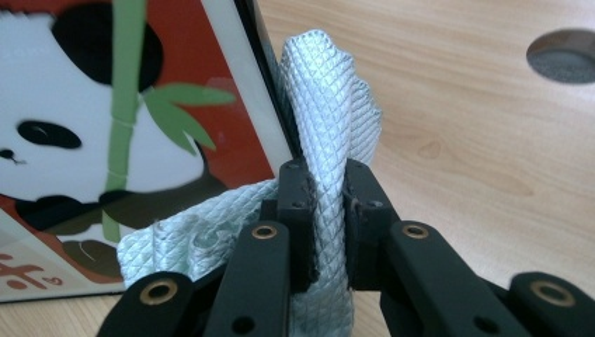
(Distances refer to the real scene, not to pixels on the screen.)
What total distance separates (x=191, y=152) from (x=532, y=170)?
18.3cm

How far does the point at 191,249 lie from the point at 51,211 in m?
0.099

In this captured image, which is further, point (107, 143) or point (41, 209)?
point (41, 209)

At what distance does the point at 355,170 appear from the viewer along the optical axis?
0.314 ft

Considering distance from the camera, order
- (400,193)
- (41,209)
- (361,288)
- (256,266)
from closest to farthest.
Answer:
(256,266)
(361,288)
(41,209)
(400,193)

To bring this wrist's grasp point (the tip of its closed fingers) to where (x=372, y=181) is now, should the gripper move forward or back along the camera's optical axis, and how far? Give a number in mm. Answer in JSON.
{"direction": "back", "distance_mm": 23}

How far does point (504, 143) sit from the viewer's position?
183mm

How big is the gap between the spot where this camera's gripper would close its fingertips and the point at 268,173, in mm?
22

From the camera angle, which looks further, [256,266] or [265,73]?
[265,73]

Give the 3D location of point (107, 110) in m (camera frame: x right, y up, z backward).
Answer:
(-0.063, 0.020, -0.102)

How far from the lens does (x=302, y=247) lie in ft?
0.258

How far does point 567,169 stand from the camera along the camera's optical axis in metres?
0.167

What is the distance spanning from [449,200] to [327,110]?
119 millimetres

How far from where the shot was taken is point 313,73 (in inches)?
3.94

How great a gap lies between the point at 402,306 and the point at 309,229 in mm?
27

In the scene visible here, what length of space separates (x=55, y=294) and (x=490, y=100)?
0.319 metres

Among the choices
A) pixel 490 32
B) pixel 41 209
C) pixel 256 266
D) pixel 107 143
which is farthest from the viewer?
pixel 490 32

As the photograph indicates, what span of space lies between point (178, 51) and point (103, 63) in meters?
0.024

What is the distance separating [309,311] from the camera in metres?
0.085

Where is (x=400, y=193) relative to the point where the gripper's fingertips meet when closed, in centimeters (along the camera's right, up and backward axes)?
(5.6, -0.6, -7.5)

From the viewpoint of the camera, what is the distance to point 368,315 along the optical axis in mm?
162

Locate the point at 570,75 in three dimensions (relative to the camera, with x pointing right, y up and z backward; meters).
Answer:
(0.174, 0.060, -0.192)

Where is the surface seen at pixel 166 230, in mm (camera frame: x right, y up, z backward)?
(-39, -18, -91)

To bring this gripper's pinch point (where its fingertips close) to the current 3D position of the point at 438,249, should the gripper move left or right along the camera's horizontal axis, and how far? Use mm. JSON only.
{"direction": "right", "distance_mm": 22}

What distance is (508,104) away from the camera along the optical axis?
19.4cm

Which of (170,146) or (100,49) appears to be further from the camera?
(170,146)

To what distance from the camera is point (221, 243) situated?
89 mm
